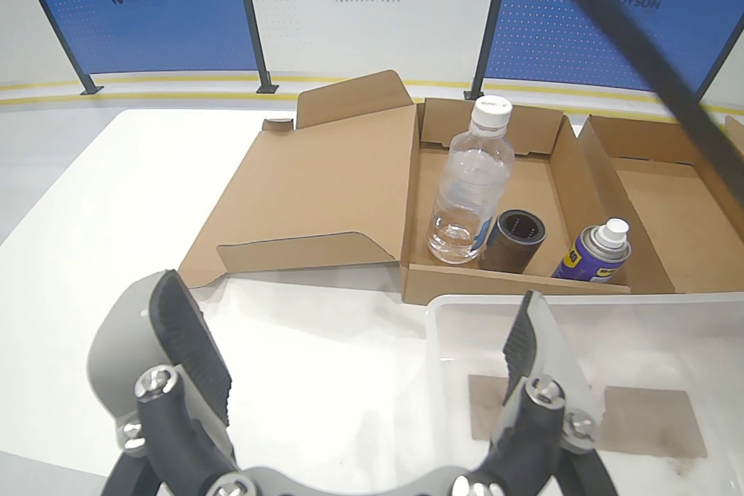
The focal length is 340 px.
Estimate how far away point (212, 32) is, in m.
2.193
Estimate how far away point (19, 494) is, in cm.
26.9
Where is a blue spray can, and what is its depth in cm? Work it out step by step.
Pixel: (595, 255)
Edges: (580, 281), (621, 219)
Apparent size = √((621 − 580)² + (281 − 219)²) = 74 px
Real size ≈ 6.4 cm
Depth = focal length × real size / apparent size = 340 × 6.4 / 74 = 29.4 cm
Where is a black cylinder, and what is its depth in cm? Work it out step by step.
Pixel: (514, 239)
Edges: (490, 234), (535, 254)
Apparent size = √((535 − 490)² + (254 − 234)²) = 49 px
Real size ≈ 4.8 cm
Depth = focal length × real size / apparent size = 340 × 4.8 / 49 = 33.3 cm
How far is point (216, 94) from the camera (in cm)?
239.3
